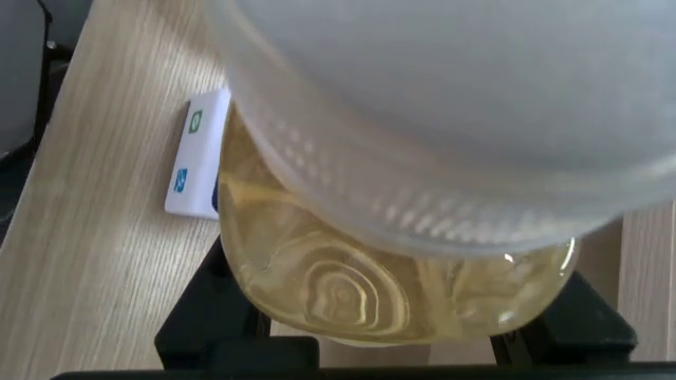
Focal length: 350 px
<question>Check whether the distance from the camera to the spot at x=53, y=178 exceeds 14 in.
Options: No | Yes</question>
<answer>No</answer>
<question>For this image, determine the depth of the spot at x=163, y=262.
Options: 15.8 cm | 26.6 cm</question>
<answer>26.6 cm</answer>
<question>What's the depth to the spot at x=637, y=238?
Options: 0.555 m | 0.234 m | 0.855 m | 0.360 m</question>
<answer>0.234 m</answer>
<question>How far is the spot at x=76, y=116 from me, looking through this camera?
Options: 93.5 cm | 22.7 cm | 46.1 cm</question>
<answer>22.7 cm</answer>
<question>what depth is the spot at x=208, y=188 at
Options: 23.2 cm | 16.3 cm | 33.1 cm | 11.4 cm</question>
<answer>23.2 cm</answer>
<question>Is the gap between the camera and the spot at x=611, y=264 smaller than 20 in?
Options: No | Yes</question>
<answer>Yes</answer>
